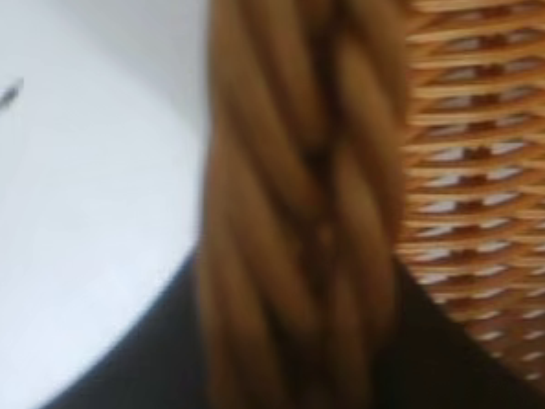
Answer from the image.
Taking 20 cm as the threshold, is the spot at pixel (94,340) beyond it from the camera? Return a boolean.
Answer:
True
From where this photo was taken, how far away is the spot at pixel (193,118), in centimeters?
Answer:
Roughly 23.3 cm from the viewpoint.
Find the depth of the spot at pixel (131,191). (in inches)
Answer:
Roughly 9.3 in from the viewpoint.
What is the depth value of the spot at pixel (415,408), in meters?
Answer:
Roughly 0.077 m from the viewpoint.
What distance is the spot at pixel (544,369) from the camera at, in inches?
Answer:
Close to 7.1 in.
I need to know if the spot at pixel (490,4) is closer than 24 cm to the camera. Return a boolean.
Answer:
True
